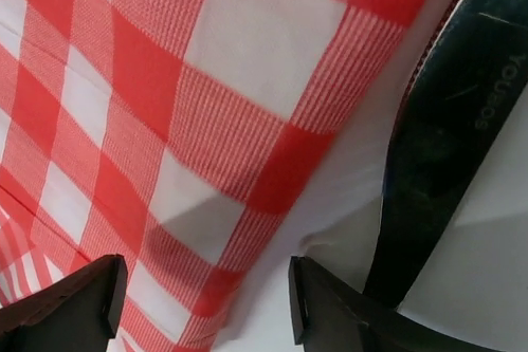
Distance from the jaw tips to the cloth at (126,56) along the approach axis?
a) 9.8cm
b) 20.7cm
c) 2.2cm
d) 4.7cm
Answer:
d
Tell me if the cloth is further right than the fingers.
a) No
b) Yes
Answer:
a
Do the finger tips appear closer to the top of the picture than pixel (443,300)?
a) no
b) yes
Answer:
b
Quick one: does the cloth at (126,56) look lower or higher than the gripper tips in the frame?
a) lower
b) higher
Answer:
b
